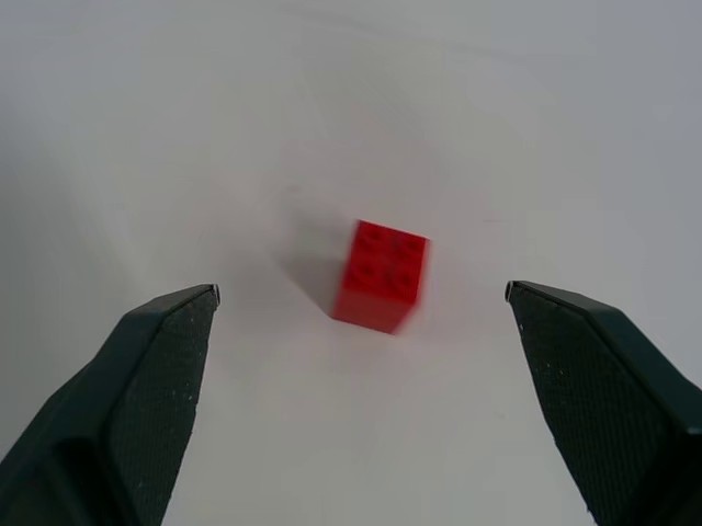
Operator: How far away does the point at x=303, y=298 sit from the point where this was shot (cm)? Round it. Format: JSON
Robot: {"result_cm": 19}
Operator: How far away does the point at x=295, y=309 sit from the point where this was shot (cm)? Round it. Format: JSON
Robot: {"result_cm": 19}
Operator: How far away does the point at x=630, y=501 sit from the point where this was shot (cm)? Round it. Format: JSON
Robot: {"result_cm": 6}
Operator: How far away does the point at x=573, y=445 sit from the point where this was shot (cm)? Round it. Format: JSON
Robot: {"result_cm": 8}
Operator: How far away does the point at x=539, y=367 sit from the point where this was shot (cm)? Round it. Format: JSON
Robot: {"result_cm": 9}
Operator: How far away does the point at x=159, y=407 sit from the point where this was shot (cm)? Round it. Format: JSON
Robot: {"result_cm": 7}
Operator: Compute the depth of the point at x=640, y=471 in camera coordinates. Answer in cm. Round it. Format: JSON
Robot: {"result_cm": 6}
